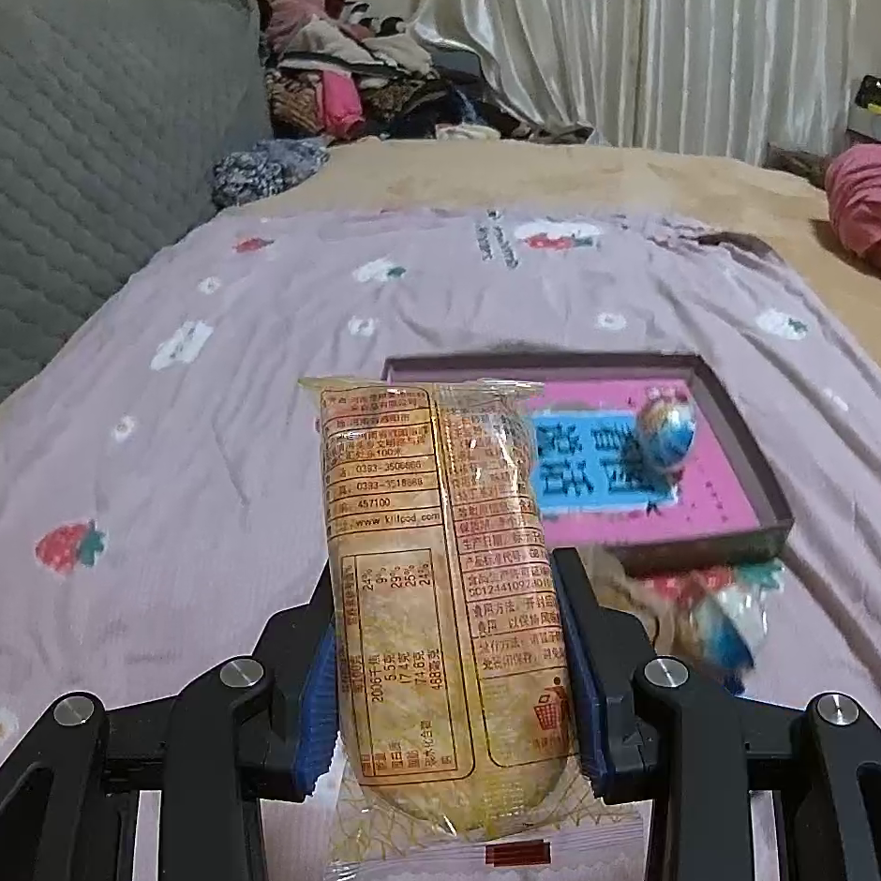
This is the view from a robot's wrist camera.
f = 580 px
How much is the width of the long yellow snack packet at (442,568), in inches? Roughly 1.5 inches
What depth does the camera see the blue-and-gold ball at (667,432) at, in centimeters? Roughly 41.2 centimeters
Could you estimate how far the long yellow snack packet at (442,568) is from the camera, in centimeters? Roughly 9.6 centimeters
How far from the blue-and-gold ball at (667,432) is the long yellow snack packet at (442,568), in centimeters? Roughly 35.4 centimeters
